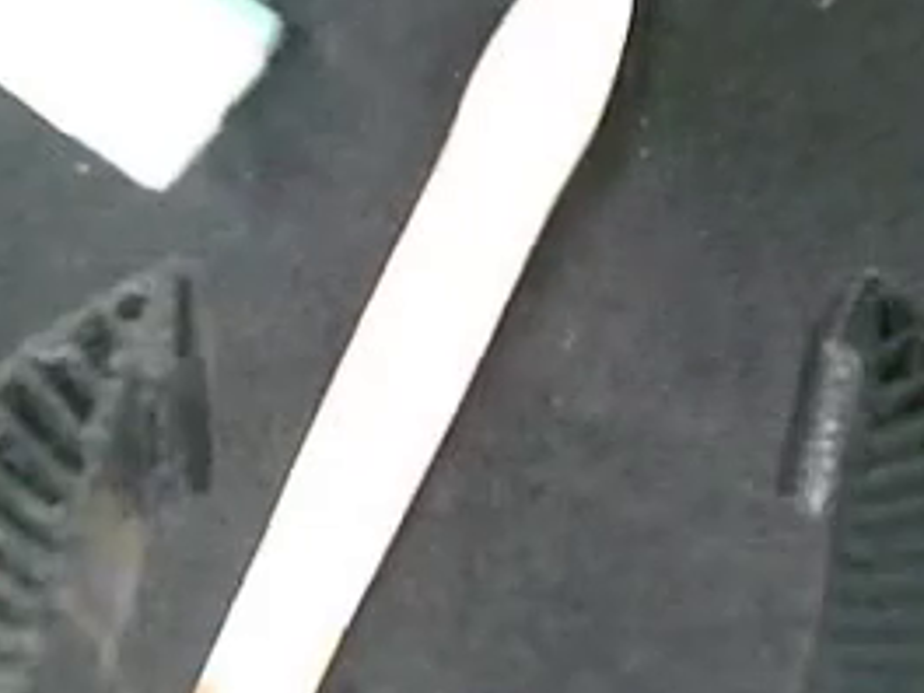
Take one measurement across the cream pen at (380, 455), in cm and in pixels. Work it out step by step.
True span: about 1.3 cm
Edges: (309, 424), (424, 475)
Span in the image = sqrt((424 - 309)^2 + (475 - 424)^2) = 126 px
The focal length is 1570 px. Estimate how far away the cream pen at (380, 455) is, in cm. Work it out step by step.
Depth = focal length * true span / span in the image = 1570 * 1.3 / 126 = 16.2 cm
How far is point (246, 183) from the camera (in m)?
0.158
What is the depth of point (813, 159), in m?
0.150
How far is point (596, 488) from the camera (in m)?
0.161
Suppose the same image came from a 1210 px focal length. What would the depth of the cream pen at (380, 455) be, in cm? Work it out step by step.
Depth = focal length * true span / span in the image = 1210 * 1.3 / 126 = 12.5 cm
